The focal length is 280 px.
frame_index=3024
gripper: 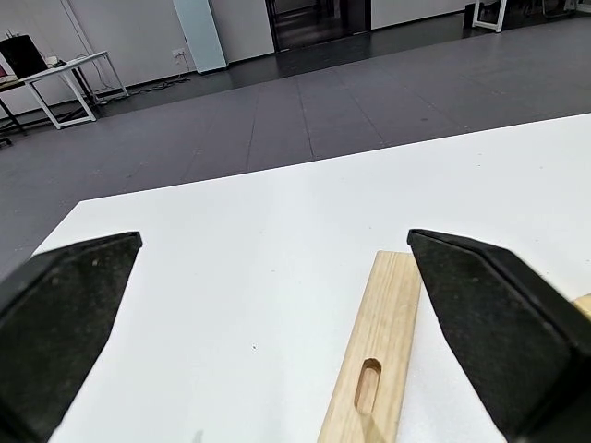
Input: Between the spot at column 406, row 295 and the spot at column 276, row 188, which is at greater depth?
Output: The spot at column 276, row 188.
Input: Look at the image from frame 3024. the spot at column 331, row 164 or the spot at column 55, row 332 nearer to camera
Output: The spot at column 55, row 332.
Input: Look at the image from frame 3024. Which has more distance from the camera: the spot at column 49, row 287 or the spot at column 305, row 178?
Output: The spot at column 305, row 178.
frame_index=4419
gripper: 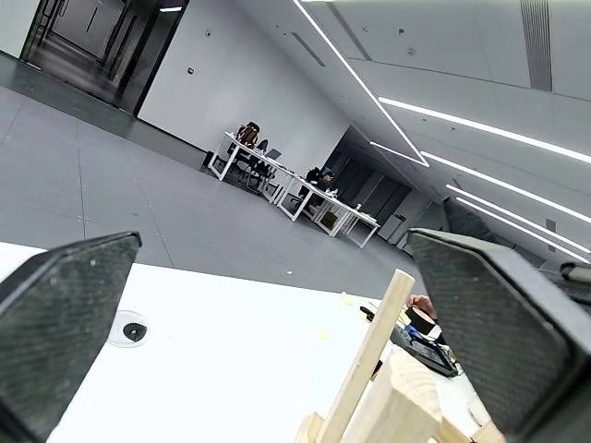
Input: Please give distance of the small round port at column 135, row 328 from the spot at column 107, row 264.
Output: About 13.0 inches.
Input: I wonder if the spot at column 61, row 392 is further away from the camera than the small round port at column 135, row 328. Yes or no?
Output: No.
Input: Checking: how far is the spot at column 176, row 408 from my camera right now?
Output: About 11.5 inches.
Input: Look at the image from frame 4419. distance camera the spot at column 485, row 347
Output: About 2.5 inches.
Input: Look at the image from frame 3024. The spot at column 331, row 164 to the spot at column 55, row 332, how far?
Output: About 16.2 inches.
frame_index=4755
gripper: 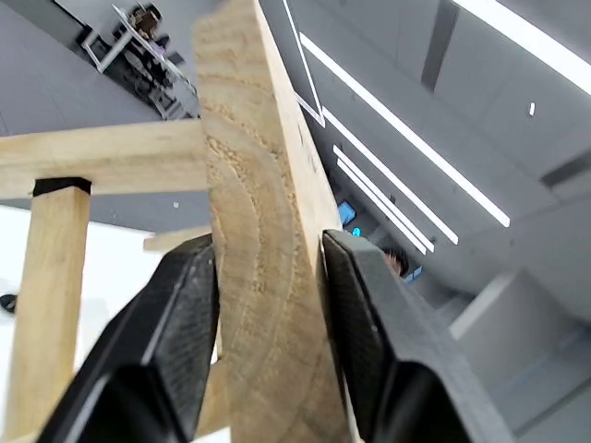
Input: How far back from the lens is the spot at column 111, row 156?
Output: About 5.1 inches.
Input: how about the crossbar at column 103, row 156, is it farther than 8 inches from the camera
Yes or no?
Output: No.
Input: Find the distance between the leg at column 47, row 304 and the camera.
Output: About 4.9 inches.
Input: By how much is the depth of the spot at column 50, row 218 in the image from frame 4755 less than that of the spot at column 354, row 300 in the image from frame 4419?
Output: 31.9 inches.
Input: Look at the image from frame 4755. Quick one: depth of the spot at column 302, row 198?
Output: About 3.5 inches.
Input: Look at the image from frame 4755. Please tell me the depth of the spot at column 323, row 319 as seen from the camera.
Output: About 2.7 inches.
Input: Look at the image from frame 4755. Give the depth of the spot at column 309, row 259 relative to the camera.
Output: About 2.9 inches.
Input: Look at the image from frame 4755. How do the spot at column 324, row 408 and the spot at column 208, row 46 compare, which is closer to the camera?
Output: The spot at column 324, row 408.
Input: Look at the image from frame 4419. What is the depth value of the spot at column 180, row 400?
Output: About 12.0 inches.
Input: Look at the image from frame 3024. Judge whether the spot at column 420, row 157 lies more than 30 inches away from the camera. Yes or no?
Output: No.
